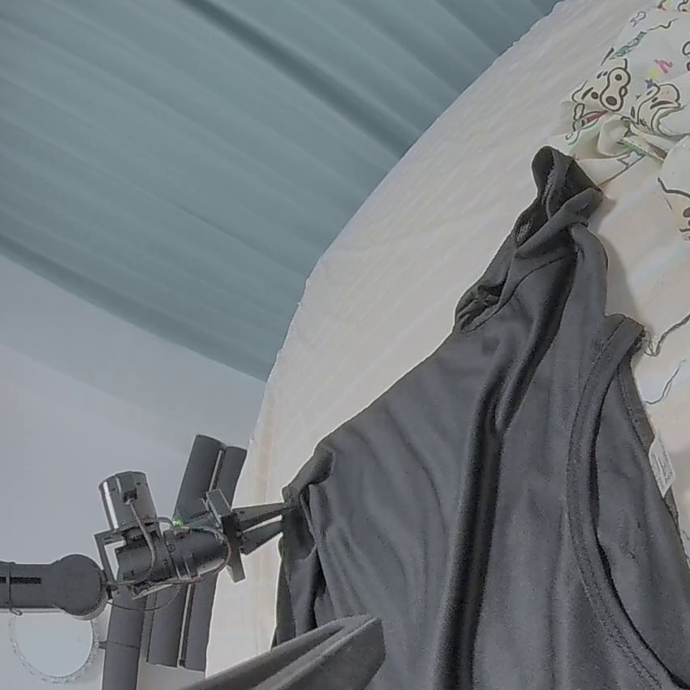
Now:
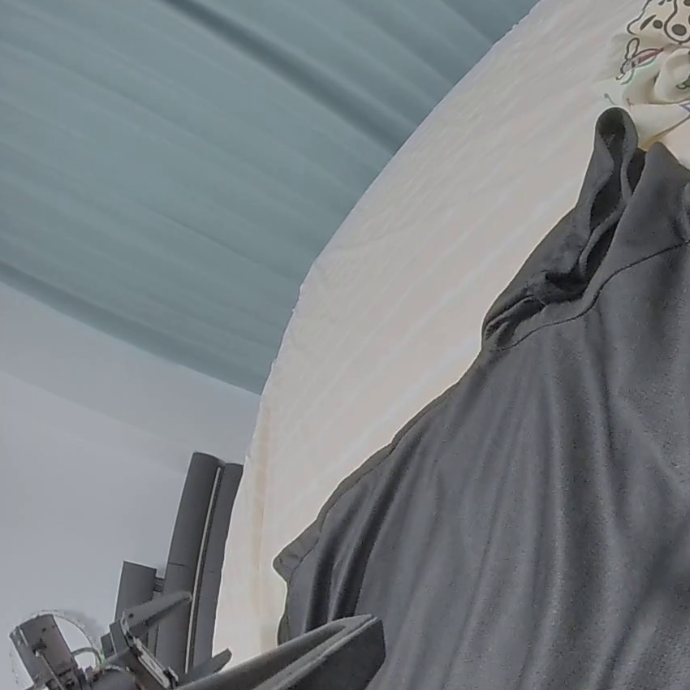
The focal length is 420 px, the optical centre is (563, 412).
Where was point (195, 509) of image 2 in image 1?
[196, 489]
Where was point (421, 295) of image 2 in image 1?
[411, 304]
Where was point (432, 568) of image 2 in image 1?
[403, 528]
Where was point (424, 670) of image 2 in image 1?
[392, 607]
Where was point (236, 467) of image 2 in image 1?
[238, 451]
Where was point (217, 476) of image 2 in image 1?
[219, 459]
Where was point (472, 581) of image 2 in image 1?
[430, 536]
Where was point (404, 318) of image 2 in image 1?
[396, 324]
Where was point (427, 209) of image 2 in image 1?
[422, 224]
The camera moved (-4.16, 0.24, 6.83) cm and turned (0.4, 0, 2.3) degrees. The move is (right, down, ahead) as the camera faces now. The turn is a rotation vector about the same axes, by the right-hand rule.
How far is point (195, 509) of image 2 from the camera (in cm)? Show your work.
Same point in image 1: (196, 489)
Lens distortion: too large to triangulate
Depth by eye ~ 168.1 cm
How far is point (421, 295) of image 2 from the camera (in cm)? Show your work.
Same point in image 1: (411, 304)
Lens distortion: too large to triangulate
Depth by eye ~ 41.7 cm
